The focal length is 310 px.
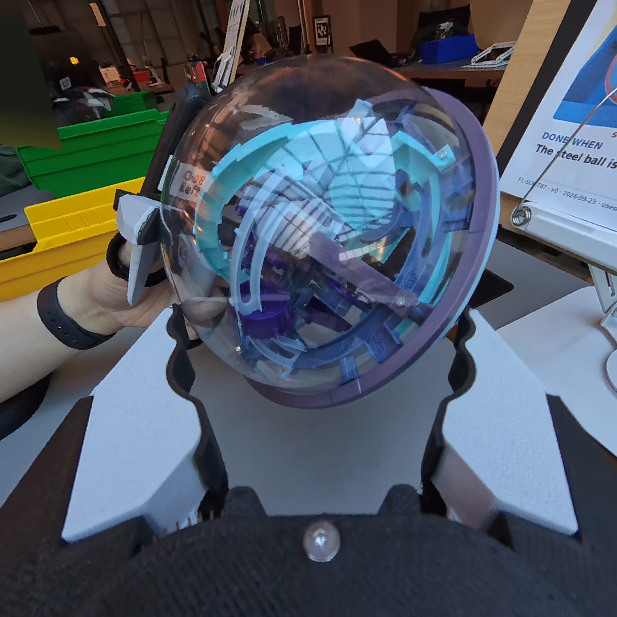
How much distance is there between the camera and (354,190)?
0.111m

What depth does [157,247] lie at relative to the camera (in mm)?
187

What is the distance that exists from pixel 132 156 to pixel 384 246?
74.3 centimetres

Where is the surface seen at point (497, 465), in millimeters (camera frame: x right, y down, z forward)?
(39, 33, 61)

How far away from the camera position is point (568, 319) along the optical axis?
290 millimetres

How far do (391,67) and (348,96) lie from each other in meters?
2.465

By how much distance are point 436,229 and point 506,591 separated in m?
0.095

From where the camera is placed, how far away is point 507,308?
12.64 inches

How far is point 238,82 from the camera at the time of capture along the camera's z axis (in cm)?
13.4

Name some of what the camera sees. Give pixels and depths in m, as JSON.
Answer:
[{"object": "wooden stand", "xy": [539, 35], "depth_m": 0.193}]

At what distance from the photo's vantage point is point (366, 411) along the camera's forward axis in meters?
0.262

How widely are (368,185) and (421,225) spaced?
0.023 m

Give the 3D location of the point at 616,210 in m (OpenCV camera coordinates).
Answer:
(0.159, -0.050, 0.154)

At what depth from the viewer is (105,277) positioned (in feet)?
0.816

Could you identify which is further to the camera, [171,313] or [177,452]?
[171,313]

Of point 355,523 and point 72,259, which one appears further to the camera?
point 72,259

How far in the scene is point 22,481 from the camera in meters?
0.065
